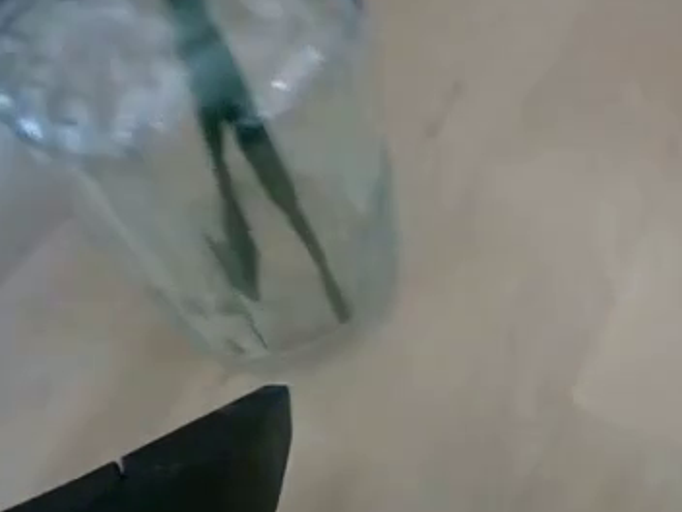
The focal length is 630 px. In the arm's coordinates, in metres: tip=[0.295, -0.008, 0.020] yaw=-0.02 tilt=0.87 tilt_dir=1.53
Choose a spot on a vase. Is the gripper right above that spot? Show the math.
Vase: pixel (196, 165)
Spot straight below the gripper: (466, 471)
Error right in the picture ≈ -0.045 m
Error up in the picture ≈ 0.026 m
Picture right, in the arm's axes = (cos(yaw), sin(yaw)) = (cos(-0.02), sin(-0.02)) = (1.000, -0.020)
Picture up, in the arm's axes = (-sin(yaw), cos(yaw)) = (0.020, 1.000)
Move = error right · picture right + error up · picture up = -0.045 · (1.000, -0.020) + 0.026 · (0.020, 1.000) = (-0.044, 0.027) m
New position = tip + move = (0.295, -0.008) + (-0.044, 0.027) = (0.251, 0.019) m
Length of the move = √((-0.044)² + 0.027²) = 0.052 m
Lined up (within 0.02 m)? 0.052 ≥ 0.02, so no
